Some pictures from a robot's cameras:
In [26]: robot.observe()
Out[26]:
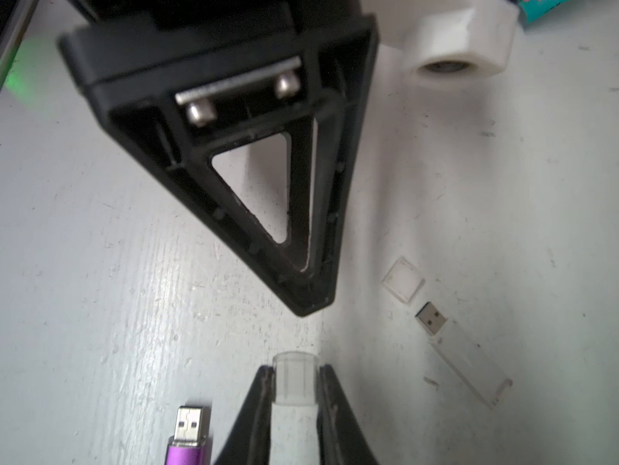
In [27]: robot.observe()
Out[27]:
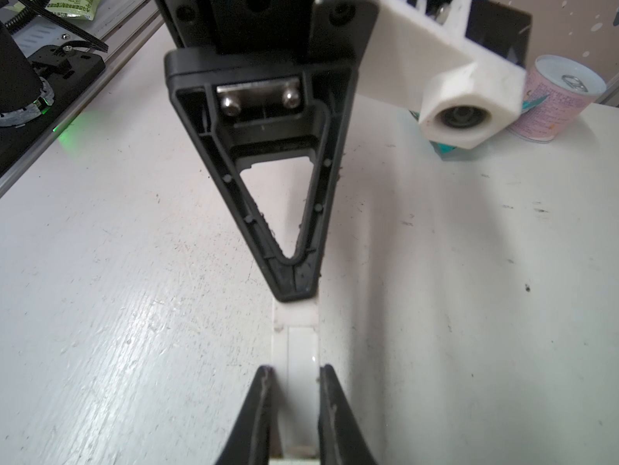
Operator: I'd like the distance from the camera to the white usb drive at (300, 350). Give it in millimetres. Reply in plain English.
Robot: That's 94 millimeters.
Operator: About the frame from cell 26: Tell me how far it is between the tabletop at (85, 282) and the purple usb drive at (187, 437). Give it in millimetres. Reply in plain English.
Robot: 96 millimeters
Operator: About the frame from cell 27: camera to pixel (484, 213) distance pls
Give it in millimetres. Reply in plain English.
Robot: Estimated at 272 millimeters.
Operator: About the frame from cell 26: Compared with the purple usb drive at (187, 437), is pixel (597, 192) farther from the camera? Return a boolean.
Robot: True
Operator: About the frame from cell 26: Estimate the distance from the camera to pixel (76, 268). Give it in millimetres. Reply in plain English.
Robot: The depth is 143 millimeters.
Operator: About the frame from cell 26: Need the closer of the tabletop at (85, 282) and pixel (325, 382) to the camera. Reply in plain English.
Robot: pixel (325, 382)
